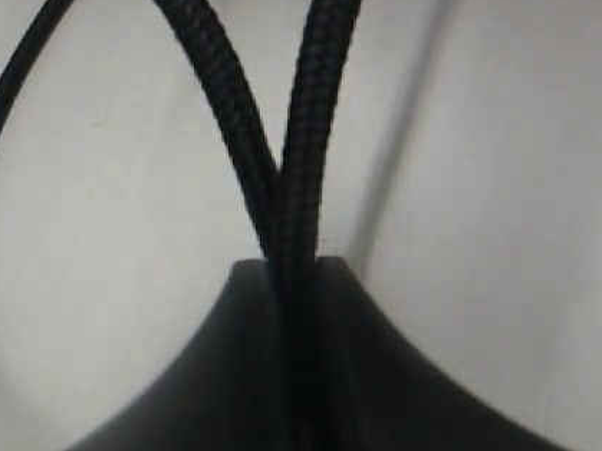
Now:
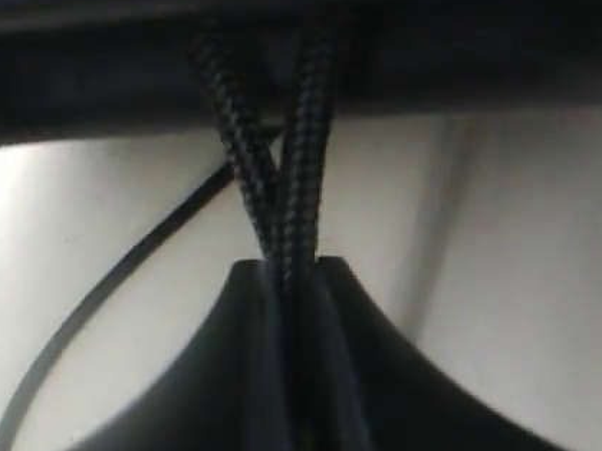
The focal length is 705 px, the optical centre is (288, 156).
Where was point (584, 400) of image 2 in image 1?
[537, 105]
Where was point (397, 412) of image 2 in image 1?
on the gripper
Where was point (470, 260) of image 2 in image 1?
out of view
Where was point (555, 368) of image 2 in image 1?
[509, 77]
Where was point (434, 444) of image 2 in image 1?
on the gripper
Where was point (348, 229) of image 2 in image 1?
out of view
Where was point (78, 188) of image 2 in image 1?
out of view
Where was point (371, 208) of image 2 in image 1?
out of view
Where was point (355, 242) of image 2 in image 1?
out of view
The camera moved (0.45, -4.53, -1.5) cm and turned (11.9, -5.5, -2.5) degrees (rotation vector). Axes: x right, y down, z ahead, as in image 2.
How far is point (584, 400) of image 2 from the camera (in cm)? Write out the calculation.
In image 1: (537, 105)
Lens distortion: small
Corrected for the turn = (537, 105) rotated by (-11.9, 5.5, 2.5) degrees = (618, 266)
Disparity in y = 266 - 400 = -134 px
Pixels from centre = 266 - 156 = 110 px
Depth = (focal length * move down - pixels from centre * move ahead) / disparity = (705 * (-4.53) - 110 * (-1.5)) / (-134) = (-3193.65 - (-165)) / (-134) = -3028.65 / (-134) = 22.6 cm
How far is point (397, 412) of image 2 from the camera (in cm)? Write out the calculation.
In image 1: it moves with the camera, so can't triangulate
Depth by eye: about 7.1 cm
